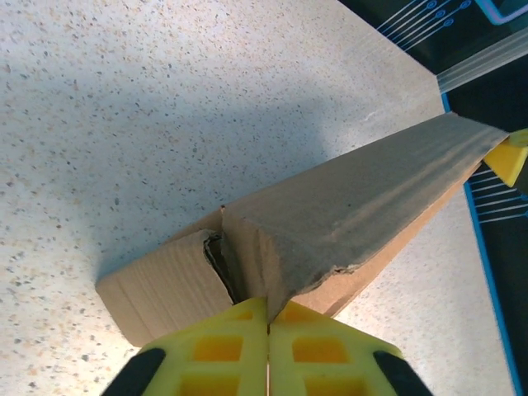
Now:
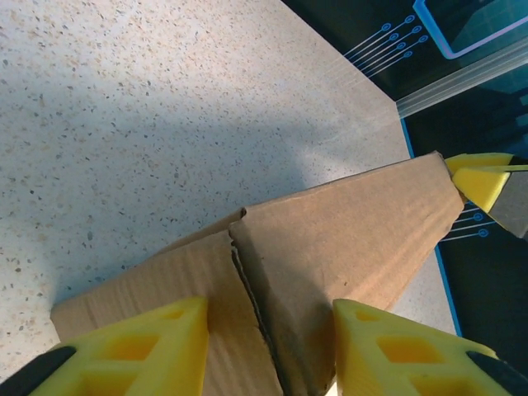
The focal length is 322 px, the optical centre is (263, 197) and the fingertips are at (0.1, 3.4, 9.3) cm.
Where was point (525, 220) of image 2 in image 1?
out of view
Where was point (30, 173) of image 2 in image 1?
[67, 147]
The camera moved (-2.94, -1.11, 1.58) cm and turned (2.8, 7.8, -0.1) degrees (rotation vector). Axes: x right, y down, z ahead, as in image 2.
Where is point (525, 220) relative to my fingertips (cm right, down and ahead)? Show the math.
Match in image 1: out of view, so can't triangulate
Depth by eye ≈ 25.4 cm
Right of the camera ≈ 20.9 cm
Down from the camera ≈ 1.9 cm
Offset = (right, down, depth) - fingertips = (20.9, 1.9, 25.4) - (0.1, 3.4, 9.3) = (20.8, -1.5, 16.1) cm
Is that point where the fingertips would close? no
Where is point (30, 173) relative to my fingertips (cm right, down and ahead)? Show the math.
Match in image 1: (67, 147)
Lens distortion: small
With the camera's turn undone = (67, 147) rotated by (-2.8, -7.8, 0.1) degrees = (3, 158)
Disparity in x = 3 - 30 = -27 px
Pixels from centre = 3 - 263 = -260 px
Depth = (focal length · move right - pixels from centre · move ahead) / disparity = (322 · (-2.94) - (-260) · 1.58) / (-27) = (-946.68 - (-410.8)) / (-27) = -535.88 / (-27) = 19.8 cm
Right of the camera ≈ -14.5 cm
Down from the camera ≈ -1.5 cm
Offset = (right, down, depth) - fingertips = (-14.5, -1.5, 19.8) - (0.1, 3.4, 9.3) = (-14.6, -4.9, 10.5) cm
Is that point where the fingertips would close? no
